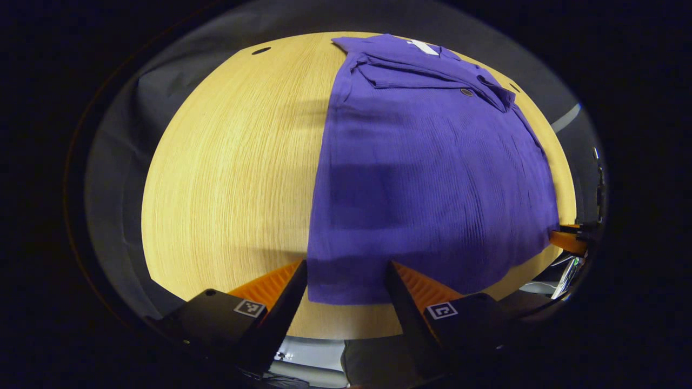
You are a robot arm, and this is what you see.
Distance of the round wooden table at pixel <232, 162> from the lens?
That's 0.168 metres.
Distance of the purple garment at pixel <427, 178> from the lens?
That's 0.154 metres.
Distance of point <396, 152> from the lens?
That's 0.161 metres.
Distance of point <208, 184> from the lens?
That's 0.162 metres.
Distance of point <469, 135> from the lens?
That's 0.165 metres.
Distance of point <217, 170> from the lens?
That's 0.166 metres.
